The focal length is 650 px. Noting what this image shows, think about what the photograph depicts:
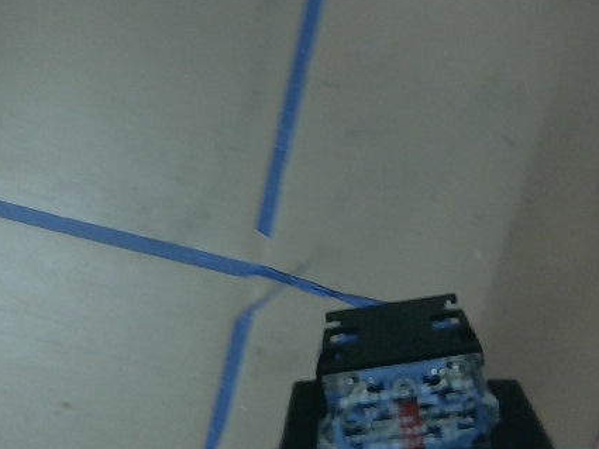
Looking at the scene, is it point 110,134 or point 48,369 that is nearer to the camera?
point 110,134

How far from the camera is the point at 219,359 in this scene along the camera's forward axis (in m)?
0.406

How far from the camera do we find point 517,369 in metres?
0.396

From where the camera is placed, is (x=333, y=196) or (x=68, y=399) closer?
(x=333, y=196)

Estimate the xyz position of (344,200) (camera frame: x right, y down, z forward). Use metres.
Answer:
(0.027, -0.014, 0.385)

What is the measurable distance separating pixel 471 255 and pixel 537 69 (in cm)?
11.6

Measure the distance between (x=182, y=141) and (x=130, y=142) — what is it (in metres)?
0.030

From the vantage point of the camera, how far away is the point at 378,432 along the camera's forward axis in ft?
0.439

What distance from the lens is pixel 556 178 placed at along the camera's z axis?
1.231ft

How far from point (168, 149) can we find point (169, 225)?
0.045m

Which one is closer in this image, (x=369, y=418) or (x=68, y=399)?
(x=369, y=418)

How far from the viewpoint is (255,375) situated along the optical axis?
0.407 m

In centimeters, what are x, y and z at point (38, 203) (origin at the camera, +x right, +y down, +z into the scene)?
(-15.1, -1.3, 39.6)

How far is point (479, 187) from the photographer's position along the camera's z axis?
0.379 m

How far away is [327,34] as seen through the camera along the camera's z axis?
36.9 centimetres

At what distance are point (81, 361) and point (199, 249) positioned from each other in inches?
3.91

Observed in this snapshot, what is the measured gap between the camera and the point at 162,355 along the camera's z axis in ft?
1.337

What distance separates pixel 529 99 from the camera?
36.8 centimetres

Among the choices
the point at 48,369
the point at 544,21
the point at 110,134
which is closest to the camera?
the point at 544,21

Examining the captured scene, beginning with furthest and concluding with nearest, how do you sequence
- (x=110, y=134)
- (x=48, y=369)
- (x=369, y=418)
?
(x=48, y=369)
(x=110, y=134)
(x=369, y=418)

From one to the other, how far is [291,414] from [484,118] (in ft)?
0.895

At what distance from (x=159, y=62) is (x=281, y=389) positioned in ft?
0.679

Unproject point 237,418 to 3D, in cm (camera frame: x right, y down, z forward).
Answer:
(-3.7, 11.8, 41.2)
